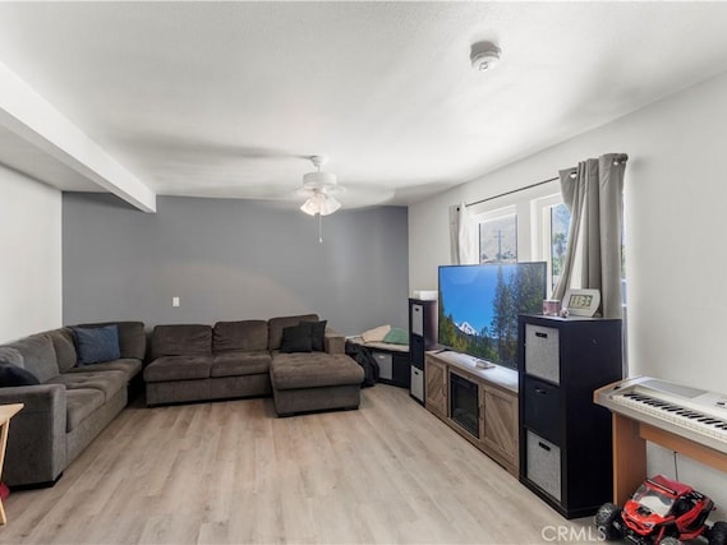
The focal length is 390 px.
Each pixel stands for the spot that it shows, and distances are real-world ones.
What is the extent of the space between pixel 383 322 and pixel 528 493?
3.52 meters

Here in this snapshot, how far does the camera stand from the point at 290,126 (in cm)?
269

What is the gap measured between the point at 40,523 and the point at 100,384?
1389 millimetres

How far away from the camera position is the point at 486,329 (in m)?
3.32

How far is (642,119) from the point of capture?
2.49m

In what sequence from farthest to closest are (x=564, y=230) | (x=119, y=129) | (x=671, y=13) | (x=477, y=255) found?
(x=477, y=255) > (x=564, y=230) > (x=119, y=129) > (x=671, y=13)

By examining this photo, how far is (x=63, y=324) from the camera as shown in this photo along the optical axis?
4656 mm

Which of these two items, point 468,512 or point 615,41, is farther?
point 468,512

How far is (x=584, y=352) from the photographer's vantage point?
235 centimetres

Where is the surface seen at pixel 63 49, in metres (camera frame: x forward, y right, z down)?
(1.73, -1.34, -1.00)

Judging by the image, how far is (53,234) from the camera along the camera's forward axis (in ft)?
14.5

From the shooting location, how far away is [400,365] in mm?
4980

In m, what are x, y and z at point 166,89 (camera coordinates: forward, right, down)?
(2.13, -1.08, -1.00)

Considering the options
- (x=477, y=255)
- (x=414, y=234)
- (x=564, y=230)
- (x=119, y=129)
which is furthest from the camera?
(x=414, y=234)

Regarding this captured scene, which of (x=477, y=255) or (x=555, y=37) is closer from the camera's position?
(x=555, y=37)

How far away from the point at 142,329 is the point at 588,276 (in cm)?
468

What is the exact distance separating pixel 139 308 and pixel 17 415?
8.30 feet

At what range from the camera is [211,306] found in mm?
5176

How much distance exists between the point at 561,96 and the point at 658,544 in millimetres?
2360

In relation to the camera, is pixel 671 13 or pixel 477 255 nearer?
pixel 671 13

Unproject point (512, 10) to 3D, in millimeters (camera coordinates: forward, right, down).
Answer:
(1530, 574, -1008)

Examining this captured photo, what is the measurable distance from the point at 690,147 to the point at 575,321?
1135 mm

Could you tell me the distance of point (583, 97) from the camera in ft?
7.62
